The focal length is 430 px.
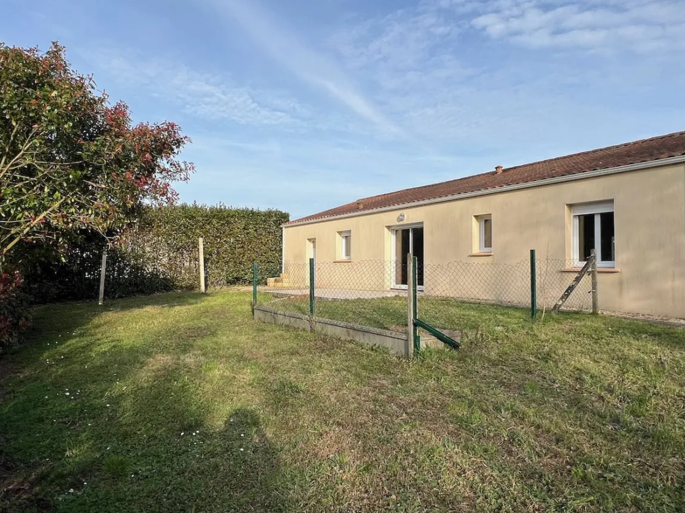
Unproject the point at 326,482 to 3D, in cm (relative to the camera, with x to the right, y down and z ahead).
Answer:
(-10, 136, 257)

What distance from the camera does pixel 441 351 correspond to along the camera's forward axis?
199 inches

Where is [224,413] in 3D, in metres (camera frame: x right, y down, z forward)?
(-0.99, 1.33, 3.60)

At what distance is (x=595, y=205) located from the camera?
8.36 m

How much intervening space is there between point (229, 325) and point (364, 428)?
4829 mm

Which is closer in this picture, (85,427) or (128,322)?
(85,427)

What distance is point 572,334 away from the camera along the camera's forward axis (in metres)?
5.51

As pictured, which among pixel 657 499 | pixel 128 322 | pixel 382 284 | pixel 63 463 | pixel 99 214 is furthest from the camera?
pixel 382 284

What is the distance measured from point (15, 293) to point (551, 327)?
7690mm

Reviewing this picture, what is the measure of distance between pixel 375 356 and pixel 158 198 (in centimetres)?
402

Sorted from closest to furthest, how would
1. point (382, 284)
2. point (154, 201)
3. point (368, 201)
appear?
point (154, 201) → point (382, 284) → point (368, 201)

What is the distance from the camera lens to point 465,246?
10697 millimetres

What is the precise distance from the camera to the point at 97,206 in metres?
5.48

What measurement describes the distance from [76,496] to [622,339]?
5.61 meters

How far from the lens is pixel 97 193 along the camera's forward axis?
558cm

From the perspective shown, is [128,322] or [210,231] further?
[210,231]

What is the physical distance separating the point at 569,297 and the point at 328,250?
8808 mm

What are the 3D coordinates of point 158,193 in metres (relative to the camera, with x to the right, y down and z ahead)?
(-2.73, -0.93, 6.39)

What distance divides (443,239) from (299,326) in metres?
5.59

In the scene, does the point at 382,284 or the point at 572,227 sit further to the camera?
the point at 382,284

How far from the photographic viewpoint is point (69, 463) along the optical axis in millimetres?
2833

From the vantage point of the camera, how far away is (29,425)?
3455 mm

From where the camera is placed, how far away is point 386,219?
515 inches
